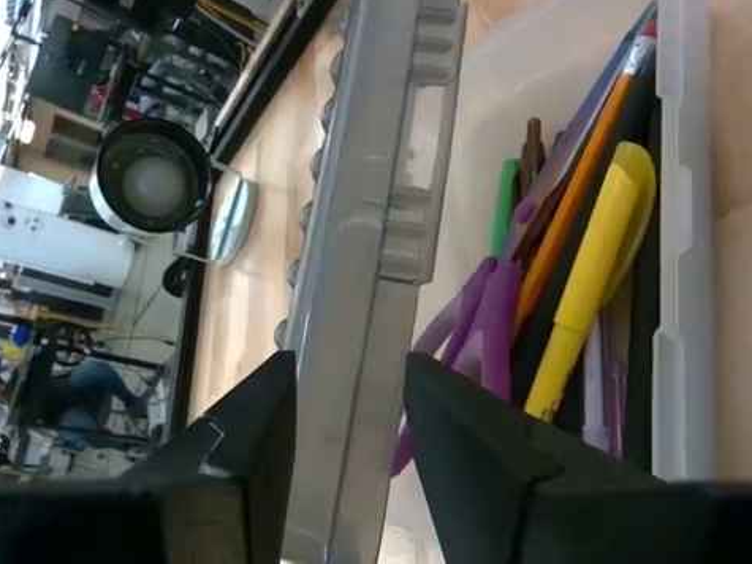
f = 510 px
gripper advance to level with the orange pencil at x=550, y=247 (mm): 83
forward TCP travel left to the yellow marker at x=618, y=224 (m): 0.066
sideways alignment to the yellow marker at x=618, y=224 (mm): right: 92
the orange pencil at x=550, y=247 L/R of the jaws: right
